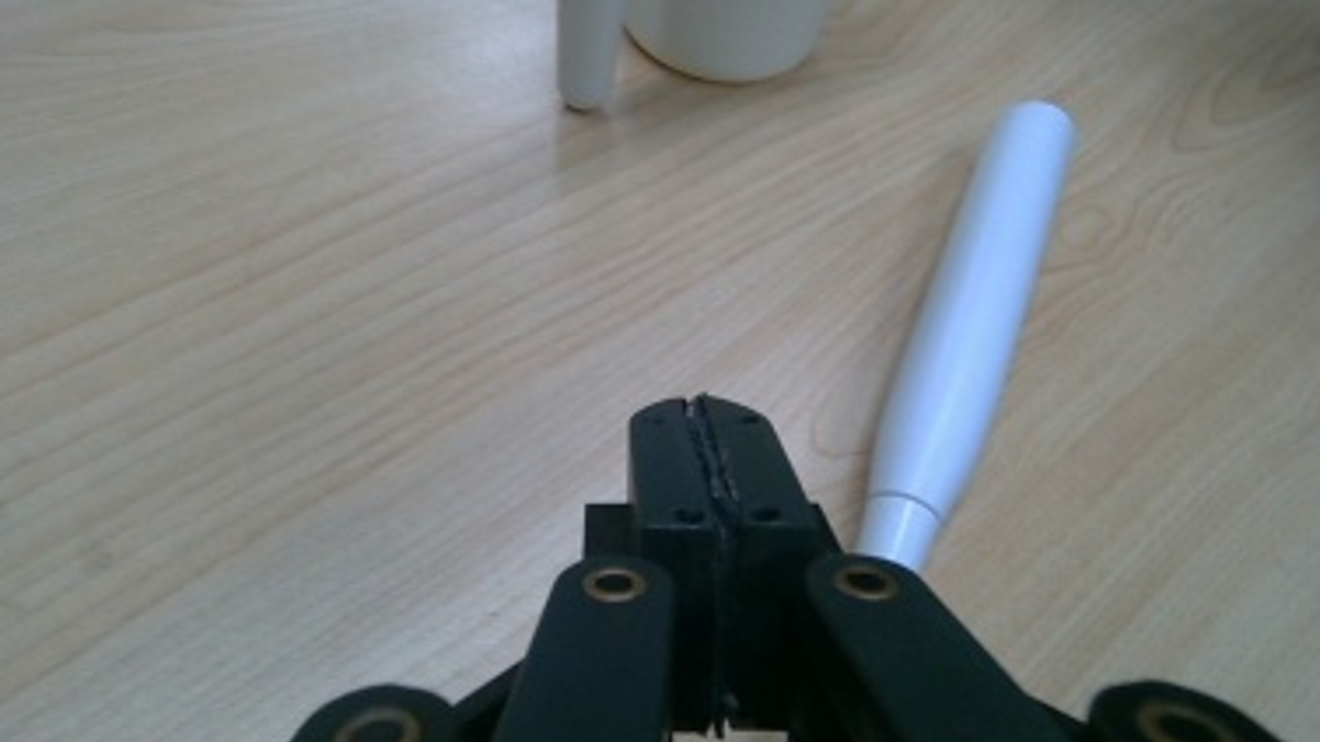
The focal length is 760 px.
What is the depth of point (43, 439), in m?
0.162
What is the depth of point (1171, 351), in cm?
21.3
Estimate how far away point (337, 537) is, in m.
0.159
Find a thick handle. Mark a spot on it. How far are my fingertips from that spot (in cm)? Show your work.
Where the fingertips would meet: pixel (682, 463), depth ≈ 11.2 cm
Thick handle: pixel (975, 334), depth ≈ 18.0 cm
Forward = object depth - fingertip depth = 18.0 - 11.2 = 6.8 cm
Right of the fingertips ≈ 7.7 cm
Down from the fingertips ≈ -2.7 cm
Total distance = sqrt(forward^2 + right^2 + down^2) = sqrt(6.8^2 + 7.7^2 + (-2.7)^2) = 10.6 cm
